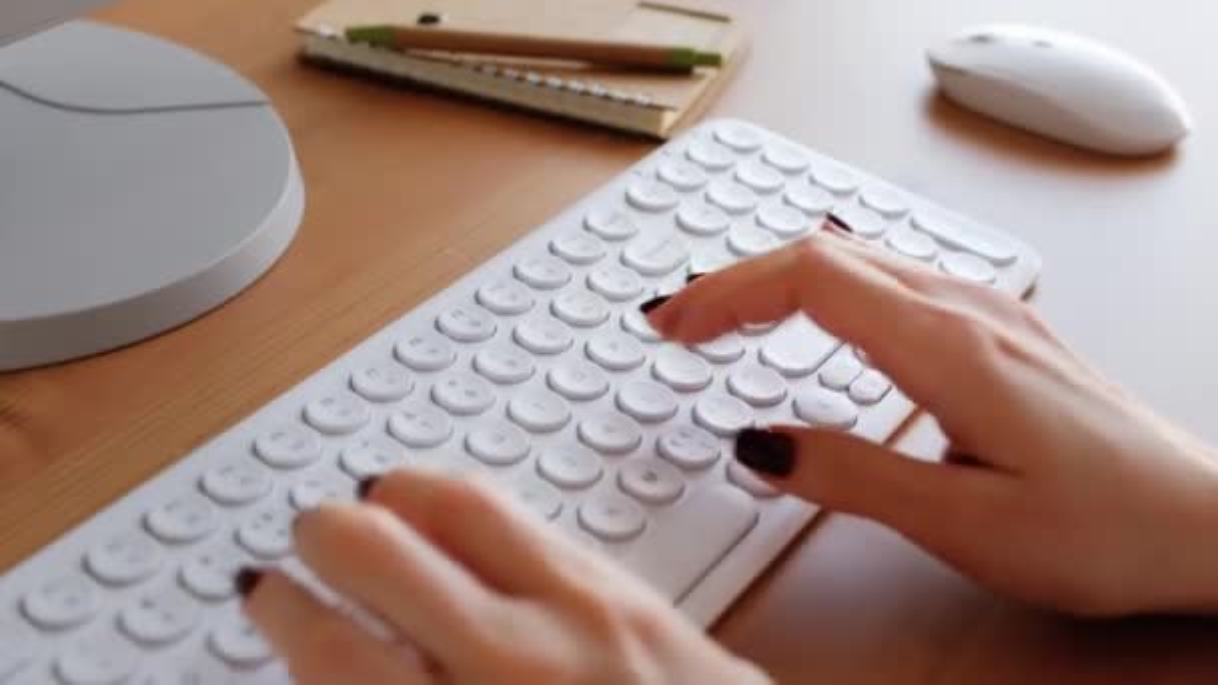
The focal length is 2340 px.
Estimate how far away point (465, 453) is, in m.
0.573
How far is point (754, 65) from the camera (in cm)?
77.7
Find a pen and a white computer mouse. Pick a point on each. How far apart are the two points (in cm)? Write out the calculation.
Pen: at (531, 49), depth: about 73.9 cm
White computer mouse: at (1060, 89), depth: about 73.4 cm
Offset in the image plane: about 16.7 cm
Depth offset = 73.9 - 73.4 = 0.5 cm
Total distance = sqrt(offset in the image plane^2 + depth offset^2) = sqrt(16.7^2 + 0.5^2) = 16.7 cm
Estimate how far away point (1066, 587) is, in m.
0.551
